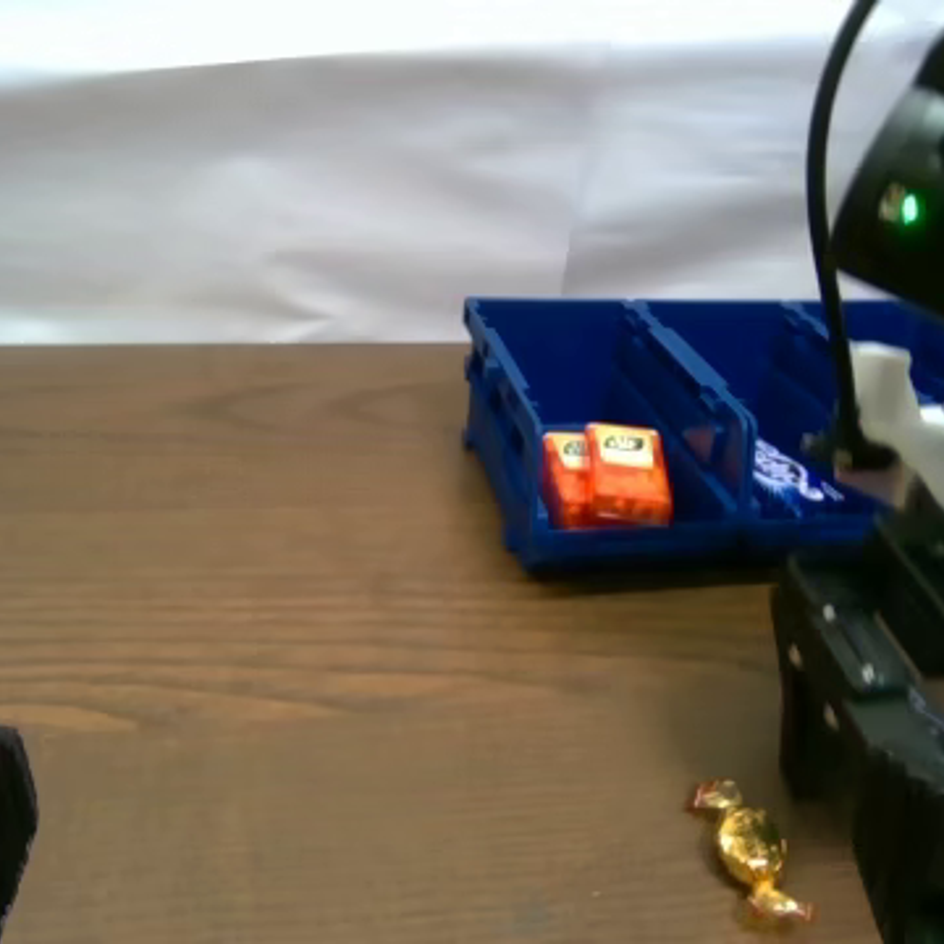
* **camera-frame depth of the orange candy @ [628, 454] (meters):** 0.40
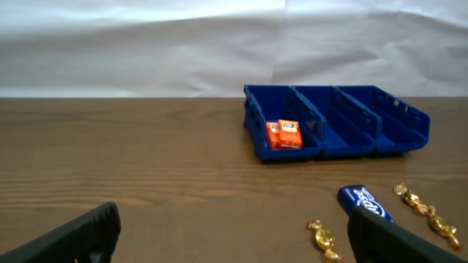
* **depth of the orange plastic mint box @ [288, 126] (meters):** 0.40
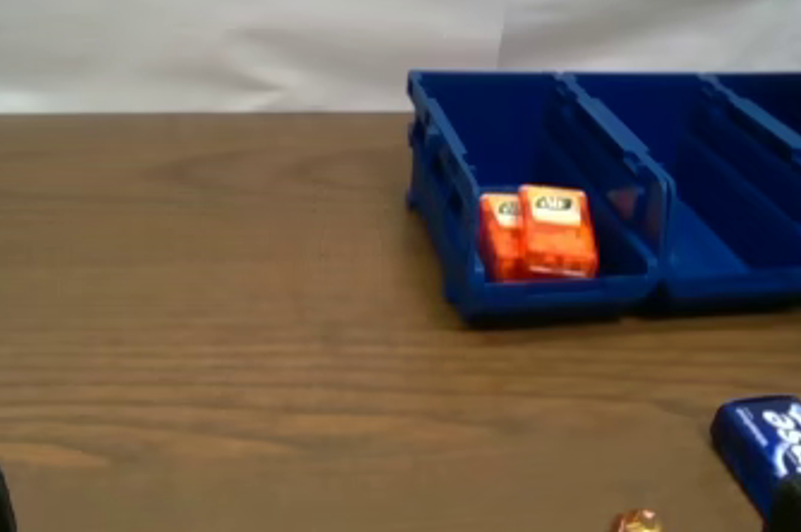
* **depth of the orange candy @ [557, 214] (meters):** 0.40
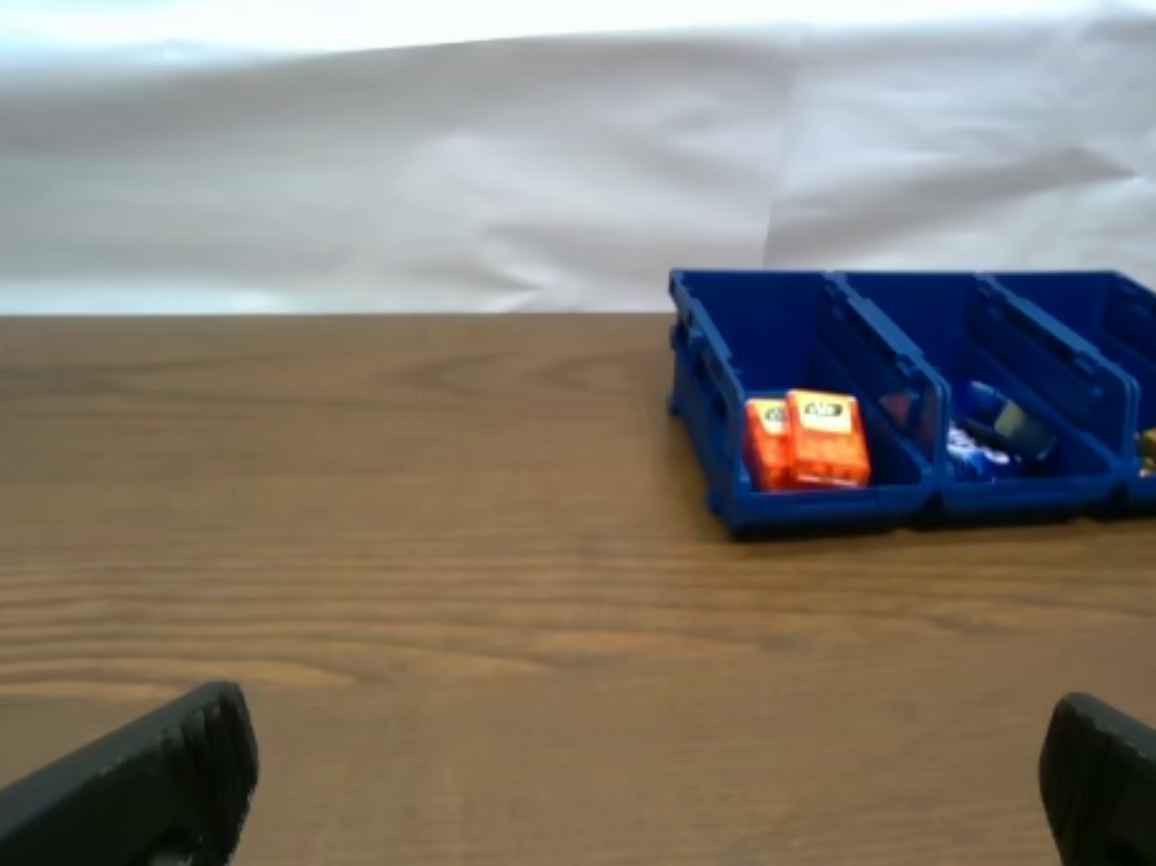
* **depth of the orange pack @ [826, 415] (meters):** 0.41
